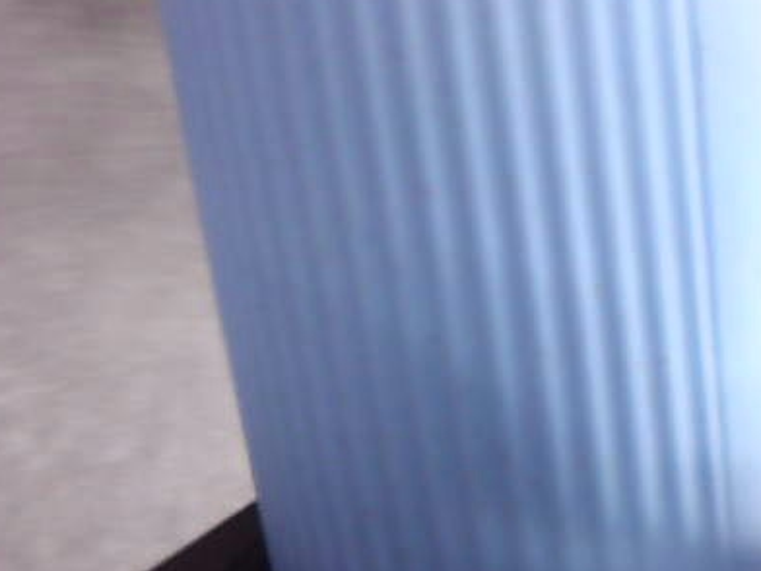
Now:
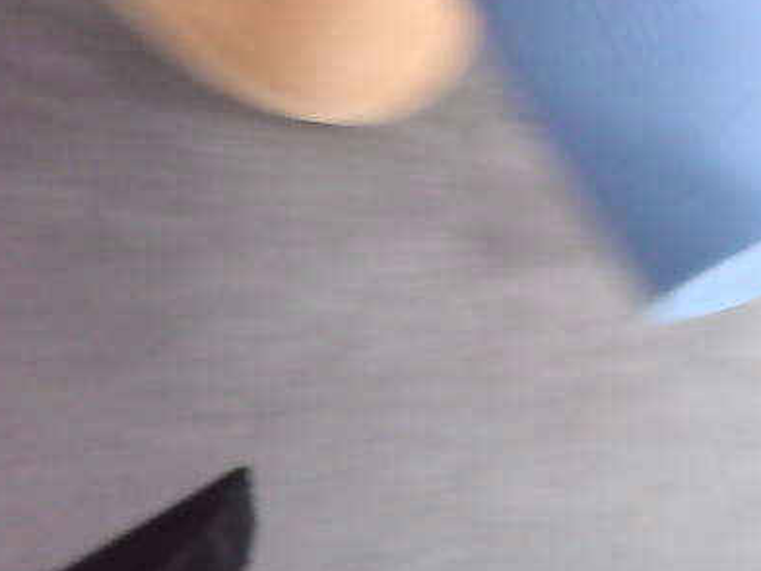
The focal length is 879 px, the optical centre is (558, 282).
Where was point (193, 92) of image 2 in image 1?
out of view
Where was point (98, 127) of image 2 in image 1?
out of view
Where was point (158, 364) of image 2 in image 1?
out of view
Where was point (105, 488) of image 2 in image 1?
out of view
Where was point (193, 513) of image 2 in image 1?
on the gripper
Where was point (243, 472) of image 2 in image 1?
on the gripper
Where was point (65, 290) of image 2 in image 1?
out of view
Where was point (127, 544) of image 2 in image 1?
on the gripper
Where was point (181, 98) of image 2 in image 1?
out of view
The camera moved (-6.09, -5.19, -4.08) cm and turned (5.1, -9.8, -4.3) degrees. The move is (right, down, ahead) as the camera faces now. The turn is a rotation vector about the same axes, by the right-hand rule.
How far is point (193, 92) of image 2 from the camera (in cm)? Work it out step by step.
In image 1: out of view, so can't triangulate
Depth by eye ≈ 24.8 cm
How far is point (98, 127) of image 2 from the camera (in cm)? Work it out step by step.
In image 1: out of view, so can't triangulate
Depth by eye ≈ 22.7 cm
